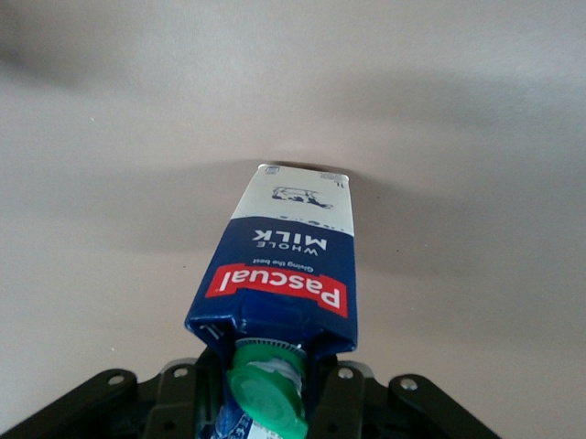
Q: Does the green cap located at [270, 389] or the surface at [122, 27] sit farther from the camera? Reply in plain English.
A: It's the surface at [122, 27].
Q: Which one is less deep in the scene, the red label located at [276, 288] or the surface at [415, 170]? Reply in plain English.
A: I'd say the red label located at [276, 288].
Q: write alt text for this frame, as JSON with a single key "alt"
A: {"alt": "Wrist camera view of a blue and white Pascual whole milk carton, upside down in the image, between black gripper fingers against a plain pale surface"}
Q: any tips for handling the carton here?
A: grip gently, don't crush it, keep it upright if open
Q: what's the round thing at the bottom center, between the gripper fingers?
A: green screw cap
